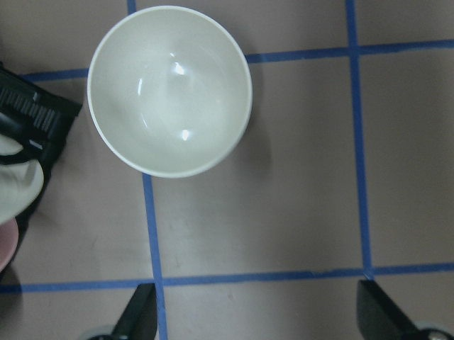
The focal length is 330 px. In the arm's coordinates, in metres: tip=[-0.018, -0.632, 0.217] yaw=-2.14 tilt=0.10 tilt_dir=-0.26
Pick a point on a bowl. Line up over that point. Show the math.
Bowl: at (169, 84)
Where the gripper would land: (247, 217)
Offset right in the picture ~ -0.085 m
Offset up in the picture ~ 0.152 m
Picture right, in the arm's axes = (cos(yaw), sin(yaw)) = (cos(-2.14), sin(-2.14)) = (-0.539, -0.842)
Picture up, in the arm's axes = (-sin(yaw), cos(yaw)) = (0.842, -0.539)
Move = offset right * picture right + offset up * picture up = -0.085 * (-0.539, -0.842) + 0.152 * (0.842, -0.539) = (0.174, -0.010) m
New position = tip + move = (-0.018, -0.632) + (0.174, -0.010) = (0.156, -0.642) m
Length of the move = sqrt(0.174**2 + (-0.010)**2) = 0.174 m
Lined up before moving (within 0.02 m)? 0.174 >= 0.02, so no
